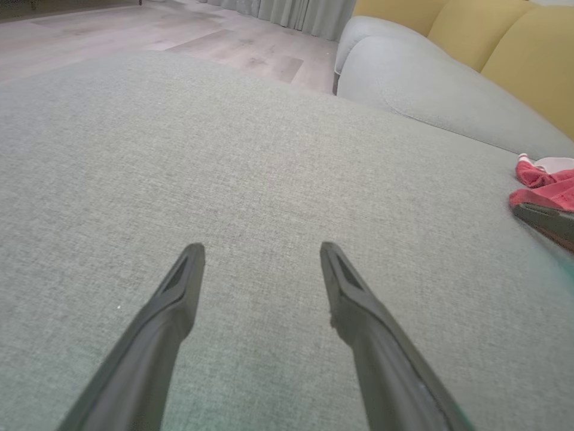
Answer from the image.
[request] The spot at pixel <488, 73> or the yellow backrest at <565, 66>: which one is farther away from the camera?
[reply] Looks like the spot at pixel <488, 73>.
[request] Who is nearer to the camera, the spot at pixel <480, 133> or the spot at pixel <51, 102>?
[reply] Closer: the spot at pixel <51, 102>
[request] So how far away from us is the spot at pixel <399, 352> in this picture? Roughly is fine.
[reply] It's roughly 3 in from the lens.
[request] Which has the larger depth value, the spot at pixel <268, 43> or the spot at pixel <469, 169>?
[reply] The farther one is the spot at pixel <268, 43>.
[request] What is the depth value of the spot at pixel <23, 29>? Roughly is fine.
[reply] 53 in, roughly.
[request] distance from the spot at pixel <469, 169> to the yellow backrest at <565, 66>? Roughly is fine.
[reply] That's roughly 41 in.
[request] Measure how far the spot at pixel <480, 133> and the spot at pixel <268, 43> are from each other. Roughly is fine.
[reply] It's about 85 in.
[request] How far is the spot at pixel <23, 29> to the spot at pixel <399, 352>? Roughly is fine.
[reply] They're about 83 in apart.
